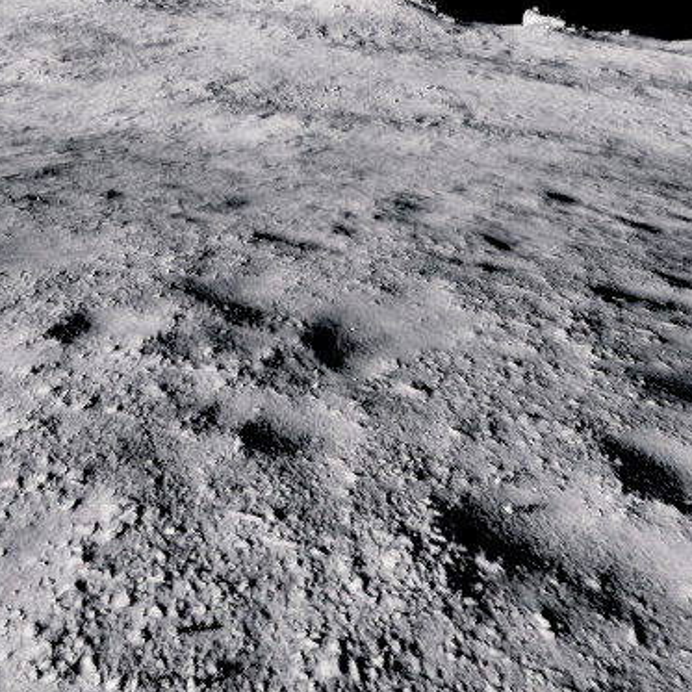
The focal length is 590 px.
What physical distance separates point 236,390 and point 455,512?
5.61 feet

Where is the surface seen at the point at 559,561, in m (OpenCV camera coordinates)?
(0.88, 0.89, 2.29)

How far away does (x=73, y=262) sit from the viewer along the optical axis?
21.2 feet

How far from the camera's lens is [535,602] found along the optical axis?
209 centimetres

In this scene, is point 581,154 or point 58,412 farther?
point 581,154

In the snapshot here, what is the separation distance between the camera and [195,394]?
3710 millimetres

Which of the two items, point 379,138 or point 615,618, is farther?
point 379,138

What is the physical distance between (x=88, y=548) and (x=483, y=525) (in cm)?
166

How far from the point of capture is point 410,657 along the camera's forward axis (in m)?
1.87

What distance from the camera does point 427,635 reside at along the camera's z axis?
1959 millimetres

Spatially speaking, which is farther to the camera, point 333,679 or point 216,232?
point 216,232

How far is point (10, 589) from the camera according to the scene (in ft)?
7.38

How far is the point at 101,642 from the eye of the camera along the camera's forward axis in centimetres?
199

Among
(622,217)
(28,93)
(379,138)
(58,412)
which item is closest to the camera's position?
(58,412)

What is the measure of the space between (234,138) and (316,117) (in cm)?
480

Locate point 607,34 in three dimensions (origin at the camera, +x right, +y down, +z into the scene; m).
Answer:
(23.69, -27.56, 55.40)

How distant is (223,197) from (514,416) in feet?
25.3

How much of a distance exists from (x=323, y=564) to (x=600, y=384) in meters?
2.44

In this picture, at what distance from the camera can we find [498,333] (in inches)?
186

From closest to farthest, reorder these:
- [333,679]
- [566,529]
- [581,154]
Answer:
1. [333,679]
2. [566,529]
3. [581,154]

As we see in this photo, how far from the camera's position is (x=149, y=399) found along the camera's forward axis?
12.0 feet

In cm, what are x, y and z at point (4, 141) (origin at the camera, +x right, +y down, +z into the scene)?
(-779, -457, 1535)

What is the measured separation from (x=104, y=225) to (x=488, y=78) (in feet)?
84.5
